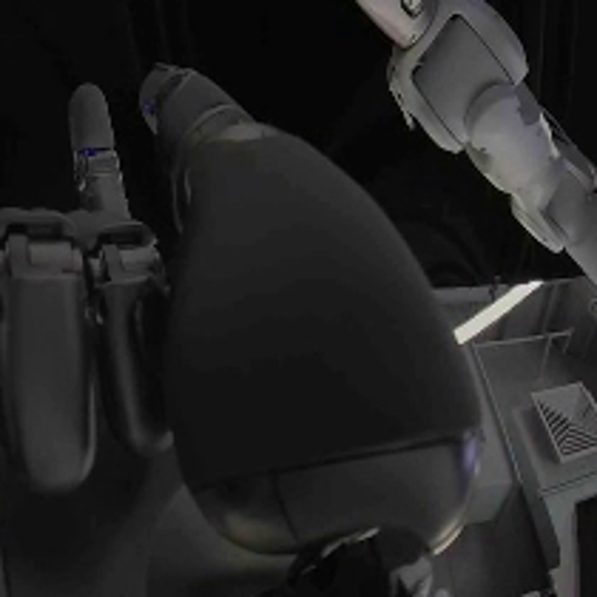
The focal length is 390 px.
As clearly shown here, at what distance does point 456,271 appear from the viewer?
4.607ft

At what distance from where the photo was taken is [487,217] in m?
1.264

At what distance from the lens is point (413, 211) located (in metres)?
1.228

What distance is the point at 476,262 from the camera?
1.385 meters

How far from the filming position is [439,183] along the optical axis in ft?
3.831
